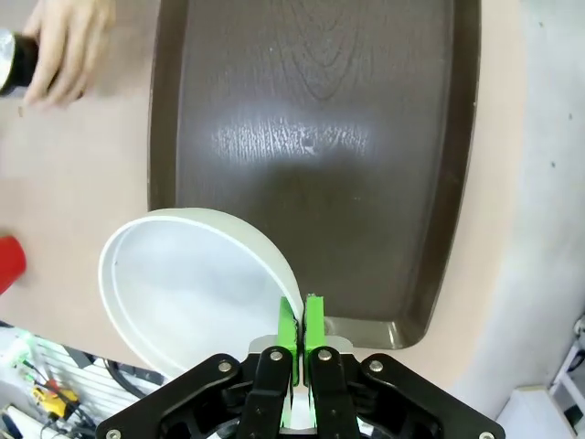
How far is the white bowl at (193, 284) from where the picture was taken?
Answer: 17.6 cm
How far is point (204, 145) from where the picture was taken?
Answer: 29.7 cm
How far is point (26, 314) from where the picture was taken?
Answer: 40.5 cm
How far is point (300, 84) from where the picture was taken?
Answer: 27.3 cm
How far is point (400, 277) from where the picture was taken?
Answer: 32.1 cm
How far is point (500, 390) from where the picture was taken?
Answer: 147.9 cm
